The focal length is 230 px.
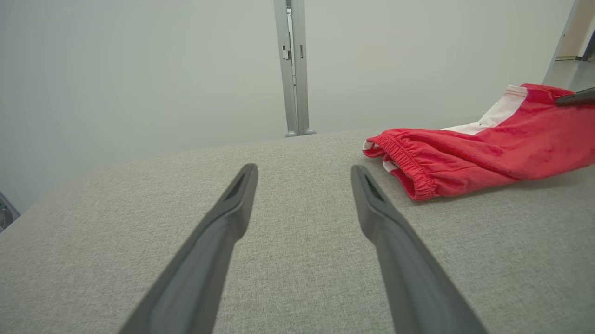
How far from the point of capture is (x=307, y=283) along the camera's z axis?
7.38 inches

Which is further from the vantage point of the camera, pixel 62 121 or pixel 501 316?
pixel 62 121

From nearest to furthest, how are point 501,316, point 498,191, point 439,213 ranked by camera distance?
1. point 501,316
2. point 439,213
3. point 498,191

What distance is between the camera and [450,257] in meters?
0.196

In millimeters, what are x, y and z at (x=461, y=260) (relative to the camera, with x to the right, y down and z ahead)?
(144, 89, 193)

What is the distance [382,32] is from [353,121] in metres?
0.280

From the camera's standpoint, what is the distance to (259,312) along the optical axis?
171mm

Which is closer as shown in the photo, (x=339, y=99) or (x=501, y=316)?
(x=501, y=316)

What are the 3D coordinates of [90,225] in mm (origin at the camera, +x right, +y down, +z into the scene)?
(-251, 80, 265)

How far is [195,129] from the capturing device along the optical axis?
0.716 metres

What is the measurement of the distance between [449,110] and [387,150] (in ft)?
2.473

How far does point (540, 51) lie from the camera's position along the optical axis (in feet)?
2.489

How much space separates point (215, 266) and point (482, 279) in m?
0.221

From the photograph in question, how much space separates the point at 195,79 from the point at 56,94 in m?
0.390

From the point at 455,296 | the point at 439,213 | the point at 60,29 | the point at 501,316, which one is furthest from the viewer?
the point at 60,29

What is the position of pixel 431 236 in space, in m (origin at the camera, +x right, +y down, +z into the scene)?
(0.129, 0.074, 0.214)

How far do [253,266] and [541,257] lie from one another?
25.8 centimetres

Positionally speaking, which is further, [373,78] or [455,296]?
[373,78]

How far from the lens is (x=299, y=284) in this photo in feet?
0.614

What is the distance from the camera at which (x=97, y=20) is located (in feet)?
1.753

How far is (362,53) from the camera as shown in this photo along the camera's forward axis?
67.8 centimetres

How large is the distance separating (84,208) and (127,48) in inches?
19.04

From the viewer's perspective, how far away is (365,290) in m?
0.179
